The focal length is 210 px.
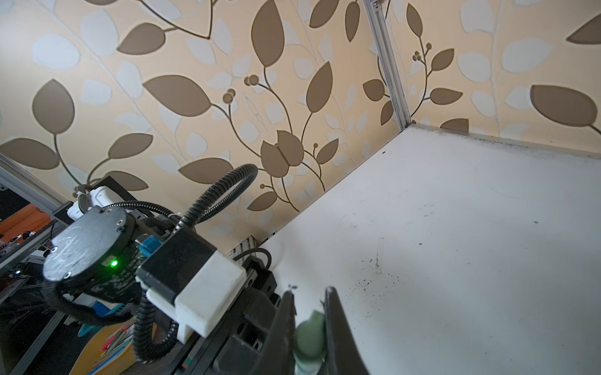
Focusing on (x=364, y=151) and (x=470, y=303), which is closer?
(x=470, y=303)

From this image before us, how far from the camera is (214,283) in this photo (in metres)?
0.11

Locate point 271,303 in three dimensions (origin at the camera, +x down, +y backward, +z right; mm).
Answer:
(92, -170, -30)

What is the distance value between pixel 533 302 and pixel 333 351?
1.360ft

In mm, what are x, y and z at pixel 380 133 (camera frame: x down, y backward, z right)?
(-184, -844, 291)

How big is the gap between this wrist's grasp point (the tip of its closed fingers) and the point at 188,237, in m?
0.07

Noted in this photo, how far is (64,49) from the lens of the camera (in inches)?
18.34

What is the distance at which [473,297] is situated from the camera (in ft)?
1.12

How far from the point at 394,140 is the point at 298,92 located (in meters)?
0.38

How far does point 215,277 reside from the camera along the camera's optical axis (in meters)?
0.11

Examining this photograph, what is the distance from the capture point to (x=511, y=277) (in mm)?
335

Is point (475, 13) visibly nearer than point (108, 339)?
Yes

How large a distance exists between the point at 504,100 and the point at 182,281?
707mm

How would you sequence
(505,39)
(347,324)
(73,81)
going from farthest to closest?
(73,81) → (505,39) → (347,324)

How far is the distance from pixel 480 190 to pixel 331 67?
52.9cm

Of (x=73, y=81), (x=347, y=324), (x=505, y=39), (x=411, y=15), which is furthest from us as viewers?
(x=411, y=15)

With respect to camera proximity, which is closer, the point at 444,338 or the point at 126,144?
the point at 444,338

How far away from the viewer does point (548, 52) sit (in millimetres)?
396

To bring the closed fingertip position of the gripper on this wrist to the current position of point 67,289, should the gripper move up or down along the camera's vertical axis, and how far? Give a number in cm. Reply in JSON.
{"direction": "down", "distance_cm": 1.8}

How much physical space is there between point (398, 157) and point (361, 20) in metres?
0.43

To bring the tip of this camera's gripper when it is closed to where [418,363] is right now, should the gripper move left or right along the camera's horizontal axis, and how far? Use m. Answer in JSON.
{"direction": "right", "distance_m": 0.166}

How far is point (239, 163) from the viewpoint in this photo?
26.88 inches

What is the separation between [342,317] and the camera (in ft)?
0.25

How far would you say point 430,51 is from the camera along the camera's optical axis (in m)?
0.60

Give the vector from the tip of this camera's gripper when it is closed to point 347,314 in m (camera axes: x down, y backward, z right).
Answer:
(0.196, -0.325, 0.079)

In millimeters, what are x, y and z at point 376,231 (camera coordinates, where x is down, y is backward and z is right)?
(115, -525, 171)

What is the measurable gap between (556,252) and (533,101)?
1.037ft
